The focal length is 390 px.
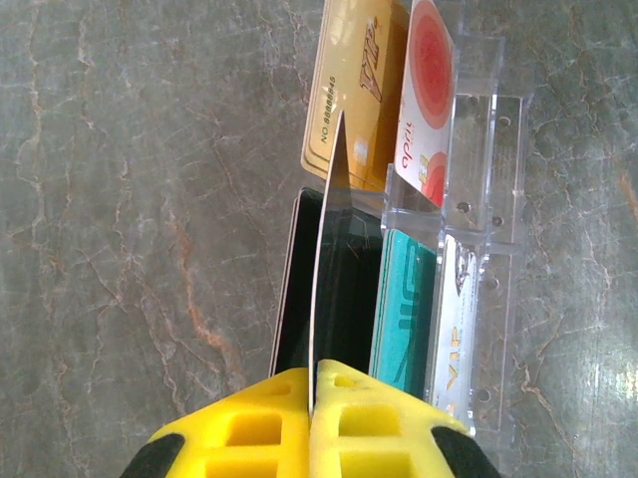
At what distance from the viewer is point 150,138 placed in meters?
0.261

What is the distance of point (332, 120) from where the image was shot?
13.7cm

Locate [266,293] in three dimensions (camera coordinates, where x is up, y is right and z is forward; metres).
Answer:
(-0.032, -0.029, 0.236)

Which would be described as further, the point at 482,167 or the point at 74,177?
the point at 74,177

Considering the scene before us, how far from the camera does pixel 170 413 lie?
231 millimetres

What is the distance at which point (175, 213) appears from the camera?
25.1 cm

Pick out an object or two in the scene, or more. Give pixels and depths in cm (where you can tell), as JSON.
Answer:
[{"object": "dark card", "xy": [334, 270]}, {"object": "tray", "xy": [488, 149], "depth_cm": 23.5}, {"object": "teal card", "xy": [404, 310], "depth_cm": 15.0}]

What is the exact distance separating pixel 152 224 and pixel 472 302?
195mm

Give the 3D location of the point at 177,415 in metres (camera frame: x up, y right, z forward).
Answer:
(-0.104, -0.081, 0.230)

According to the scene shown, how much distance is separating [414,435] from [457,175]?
0.199m

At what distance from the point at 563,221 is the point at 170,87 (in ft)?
0.862

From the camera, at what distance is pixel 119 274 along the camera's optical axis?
248 millimetres

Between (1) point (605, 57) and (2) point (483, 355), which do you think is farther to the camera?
(1) point (605, 57)

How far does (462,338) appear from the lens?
7.03 inches

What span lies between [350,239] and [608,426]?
0.610 ft

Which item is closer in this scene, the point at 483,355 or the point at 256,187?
the point at 483,355

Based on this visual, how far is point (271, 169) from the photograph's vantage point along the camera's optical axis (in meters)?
0.249

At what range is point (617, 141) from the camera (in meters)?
0.229
